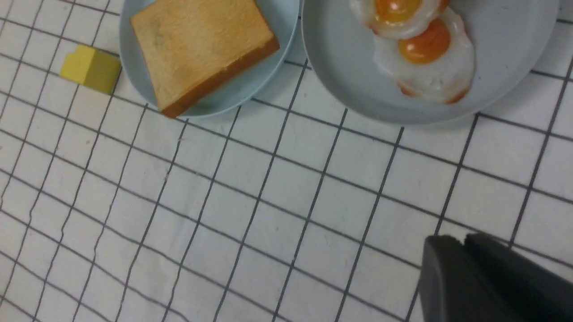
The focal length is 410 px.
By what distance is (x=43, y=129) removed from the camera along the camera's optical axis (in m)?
0.449

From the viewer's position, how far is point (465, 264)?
9.5 centimetres

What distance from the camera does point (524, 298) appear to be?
8.2 centimetres

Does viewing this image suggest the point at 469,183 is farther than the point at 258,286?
No

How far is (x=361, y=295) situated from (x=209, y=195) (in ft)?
0.520

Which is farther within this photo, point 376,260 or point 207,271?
point 207,271

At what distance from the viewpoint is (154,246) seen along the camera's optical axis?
383 mm

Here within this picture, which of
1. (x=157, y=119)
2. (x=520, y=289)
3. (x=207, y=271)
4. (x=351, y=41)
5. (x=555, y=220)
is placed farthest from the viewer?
(x=157, y=119)

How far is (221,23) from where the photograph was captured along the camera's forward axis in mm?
356

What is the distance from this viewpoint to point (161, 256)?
37.9cm

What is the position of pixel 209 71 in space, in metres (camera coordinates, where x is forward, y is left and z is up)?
(0.348, 0.073, 0.083)

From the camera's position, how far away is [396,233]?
0.312 m

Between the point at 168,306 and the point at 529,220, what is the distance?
1.001 ft

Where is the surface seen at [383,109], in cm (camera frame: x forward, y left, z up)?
(31.9, -6.9, 4.6)

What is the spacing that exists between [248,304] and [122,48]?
27.2 cm

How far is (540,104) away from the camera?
29.1cm

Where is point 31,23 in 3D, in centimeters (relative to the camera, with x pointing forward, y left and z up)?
(47.5, 30.8, 16.9)

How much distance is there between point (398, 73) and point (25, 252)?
42.1 cm

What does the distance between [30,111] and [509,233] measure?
1.615 ft

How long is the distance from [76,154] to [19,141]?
8.9 centimetres

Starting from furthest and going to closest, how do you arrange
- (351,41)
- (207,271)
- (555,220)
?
(207,271) > (351,41) > (555,220)

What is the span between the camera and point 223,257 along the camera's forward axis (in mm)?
358

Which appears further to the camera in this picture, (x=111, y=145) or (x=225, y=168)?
(x=111, y=145)
